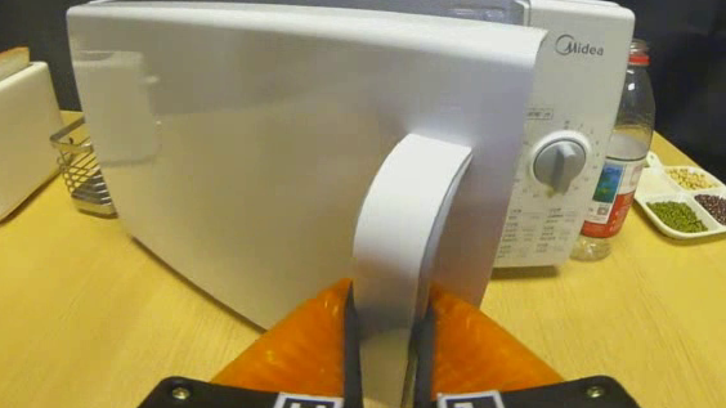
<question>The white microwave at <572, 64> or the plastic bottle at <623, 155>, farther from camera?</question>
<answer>the plastic bottle</answer>
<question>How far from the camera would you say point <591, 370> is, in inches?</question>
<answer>9.4 inches</answer>
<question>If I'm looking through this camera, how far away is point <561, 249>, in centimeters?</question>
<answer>29.0 centimeters</answer>
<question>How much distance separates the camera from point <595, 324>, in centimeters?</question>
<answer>27.1 centimeters</answer>
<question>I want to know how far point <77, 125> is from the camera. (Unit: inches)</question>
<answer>16.3 inches</answer>
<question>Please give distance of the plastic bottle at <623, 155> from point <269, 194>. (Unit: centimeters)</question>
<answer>24.1 centimeters</answer>
